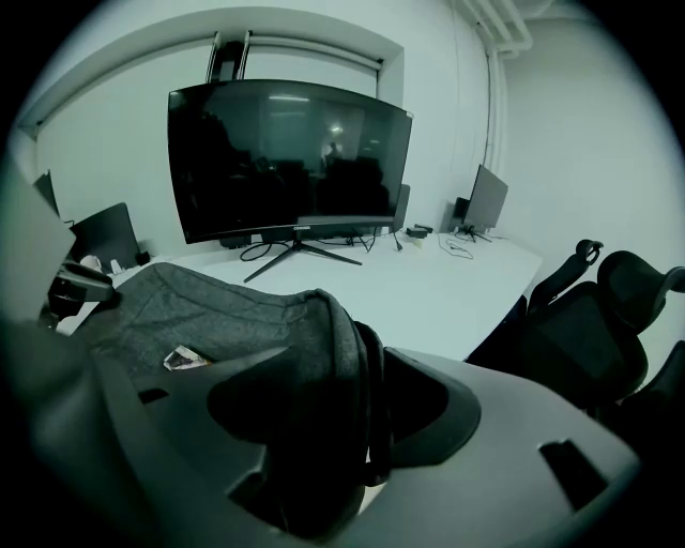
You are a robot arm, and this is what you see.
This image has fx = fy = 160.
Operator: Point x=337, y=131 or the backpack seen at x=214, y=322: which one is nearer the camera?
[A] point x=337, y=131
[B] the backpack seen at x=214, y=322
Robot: B
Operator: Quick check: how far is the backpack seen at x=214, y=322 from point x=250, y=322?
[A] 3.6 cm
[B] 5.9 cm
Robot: B
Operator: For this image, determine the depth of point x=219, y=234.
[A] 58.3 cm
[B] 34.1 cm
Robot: B
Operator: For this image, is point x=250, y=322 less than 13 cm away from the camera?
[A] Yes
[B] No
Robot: B
